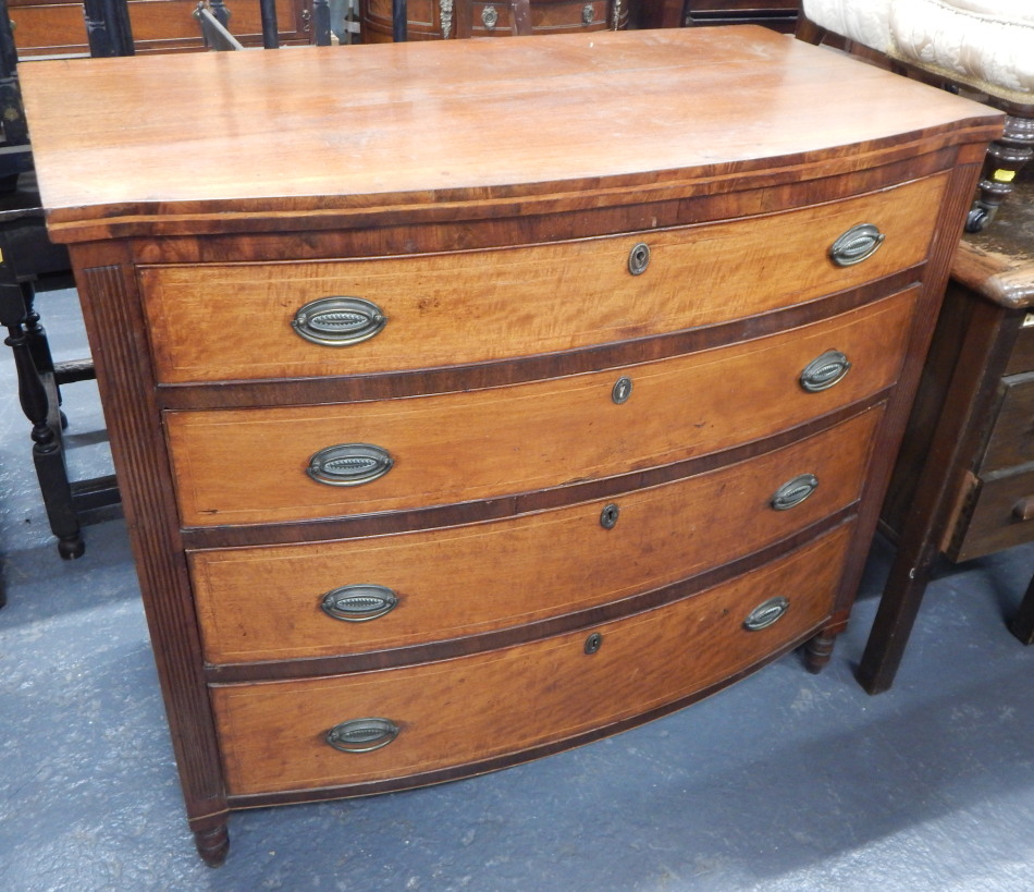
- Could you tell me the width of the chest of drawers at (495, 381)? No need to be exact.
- approximately 1.0 meters
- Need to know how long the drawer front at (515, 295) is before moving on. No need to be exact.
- approximately 0.8 meters
